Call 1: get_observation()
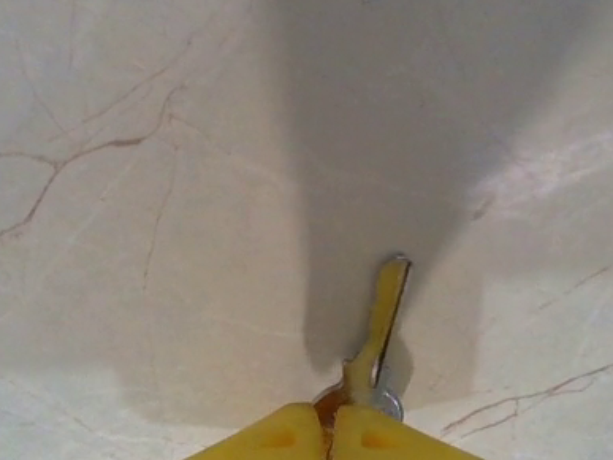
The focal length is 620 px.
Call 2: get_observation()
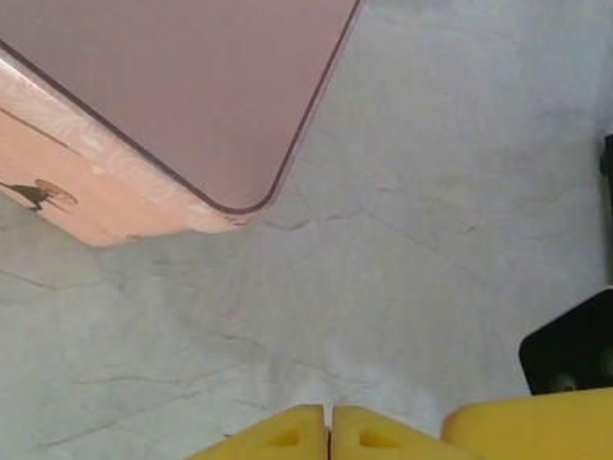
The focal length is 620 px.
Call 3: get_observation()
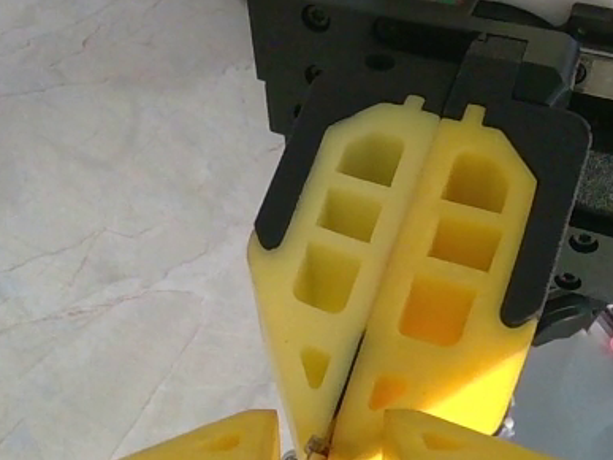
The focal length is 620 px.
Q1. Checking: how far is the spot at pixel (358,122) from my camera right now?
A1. 4.5 in

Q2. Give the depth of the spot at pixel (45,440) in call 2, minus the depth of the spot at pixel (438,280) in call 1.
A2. 4.4 in

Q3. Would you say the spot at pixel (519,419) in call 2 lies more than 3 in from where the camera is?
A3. yes

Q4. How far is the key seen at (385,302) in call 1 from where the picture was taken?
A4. 3.6 in

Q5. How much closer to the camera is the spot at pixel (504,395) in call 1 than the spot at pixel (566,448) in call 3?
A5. 17.8 in

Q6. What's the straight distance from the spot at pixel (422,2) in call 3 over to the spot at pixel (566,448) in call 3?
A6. 20.8 in

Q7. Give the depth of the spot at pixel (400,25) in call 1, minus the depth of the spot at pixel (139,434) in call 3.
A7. -7.8 in

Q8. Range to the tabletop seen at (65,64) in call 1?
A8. 3.0 in

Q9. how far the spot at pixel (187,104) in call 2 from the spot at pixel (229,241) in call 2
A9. 4.5 in

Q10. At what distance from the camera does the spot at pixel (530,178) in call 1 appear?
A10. 3.3 in

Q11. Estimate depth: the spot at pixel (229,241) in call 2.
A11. 10.1 in

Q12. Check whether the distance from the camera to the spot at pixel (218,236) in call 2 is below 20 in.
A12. yes

